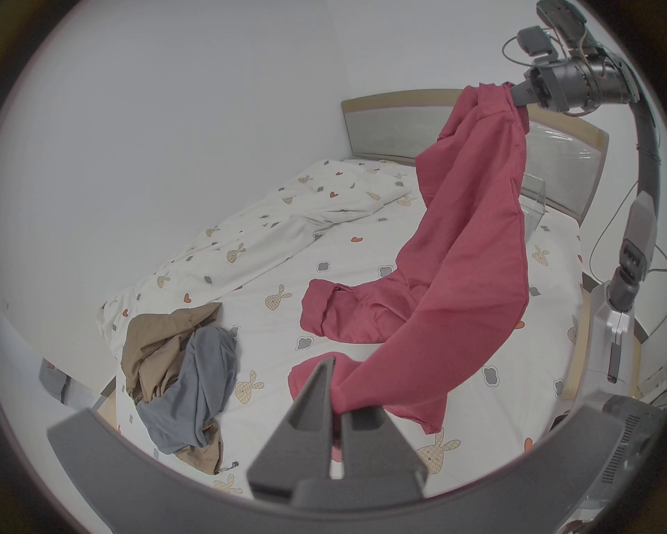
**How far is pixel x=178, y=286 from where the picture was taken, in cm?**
61.7 cm.

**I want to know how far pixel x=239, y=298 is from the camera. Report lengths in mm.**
559 mm.

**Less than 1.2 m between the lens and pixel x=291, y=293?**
Yes.

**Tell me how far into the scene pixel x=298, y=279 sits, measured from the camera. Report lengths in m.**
0.548 m.

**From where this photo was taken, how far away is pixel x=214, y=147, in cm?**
70.7 cm.

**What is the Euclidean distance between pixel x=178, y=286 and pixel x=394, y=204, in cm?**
96.7 cm.

